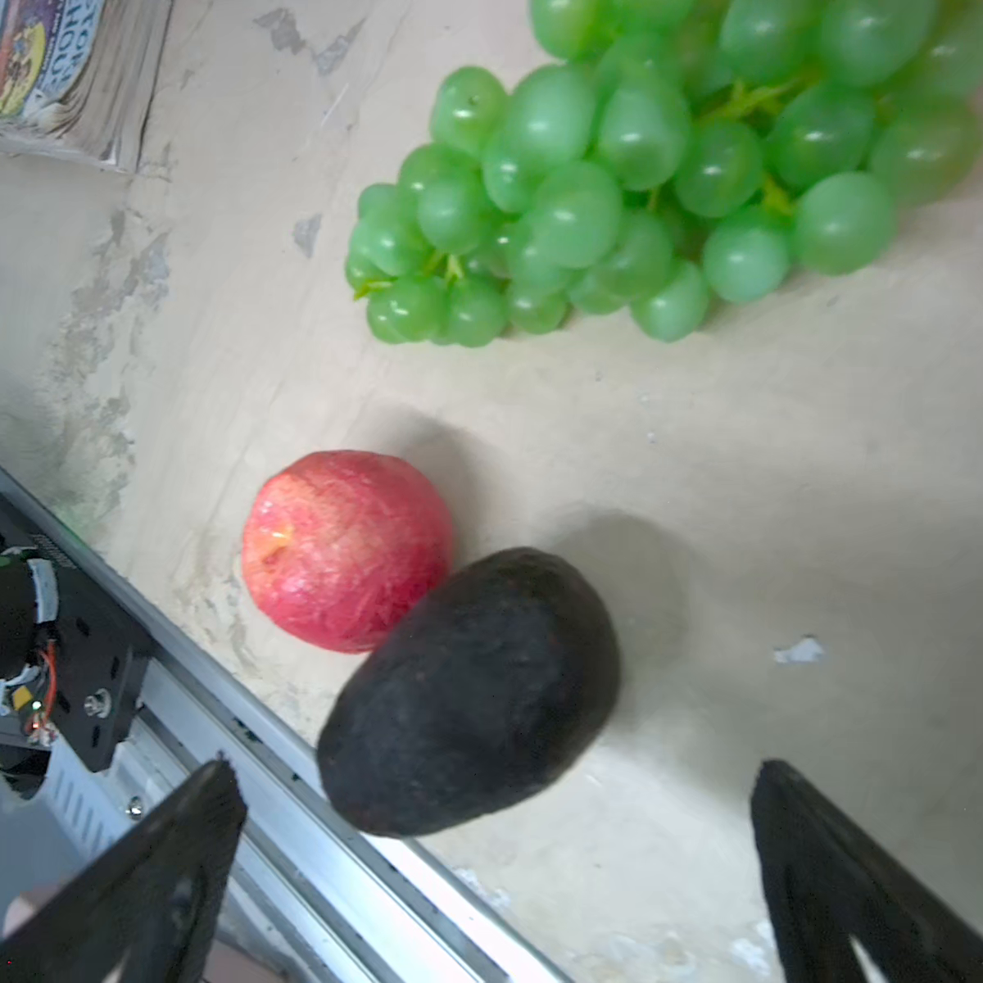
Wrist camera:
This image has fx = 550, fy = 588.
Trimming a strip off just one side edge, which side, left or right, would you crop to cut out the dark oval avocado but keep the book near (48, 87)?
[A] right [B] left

A

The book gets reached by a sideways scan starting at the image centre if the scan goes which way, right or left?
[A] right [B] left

B

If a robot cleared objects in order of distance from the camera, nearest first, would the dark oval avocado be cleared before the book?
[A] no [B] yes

B

